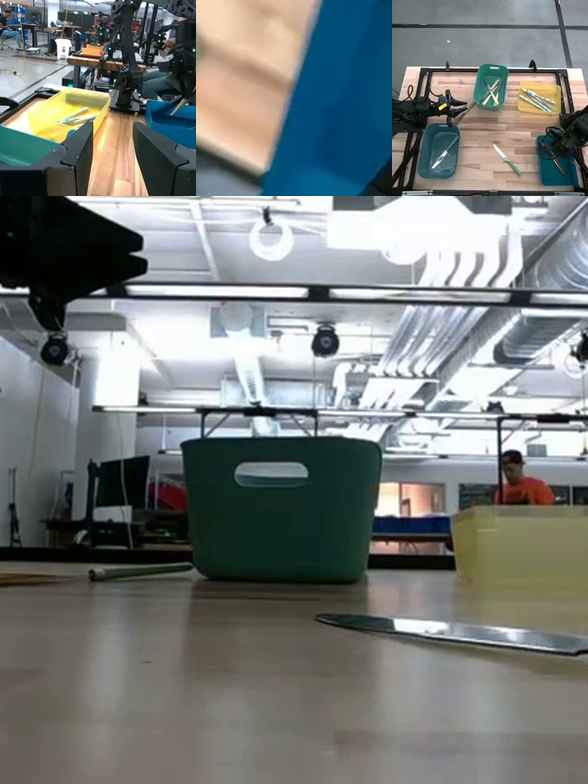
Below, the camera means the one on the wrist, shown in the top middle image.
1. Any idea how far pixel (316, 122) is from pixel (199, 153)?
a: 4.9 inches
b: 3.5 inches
a: 4.9 inches
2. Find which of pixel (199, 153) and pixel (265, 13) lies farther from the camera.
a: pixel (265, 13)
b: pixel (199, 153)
b: pixel (199, 153)
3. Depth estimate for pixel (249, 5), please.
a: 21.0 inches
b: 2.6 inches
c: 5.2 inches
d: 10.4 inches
d: 10.4 inches
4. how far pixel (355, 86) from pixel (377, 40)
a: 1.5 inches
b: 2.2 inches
a: 1.5 inches
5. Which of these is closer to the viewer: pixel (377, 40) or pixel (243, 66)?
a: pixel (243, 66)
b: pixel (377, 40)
b: pixel (377, 40)
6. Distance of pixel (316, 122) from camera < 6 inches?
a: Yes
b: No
b: No
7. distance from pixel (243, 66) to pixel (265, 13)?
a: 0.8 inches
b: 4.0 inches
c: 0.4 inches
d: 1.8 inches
d: 1.8 inches
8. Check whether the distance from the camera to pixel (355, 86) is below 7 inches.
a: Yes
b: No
b: No
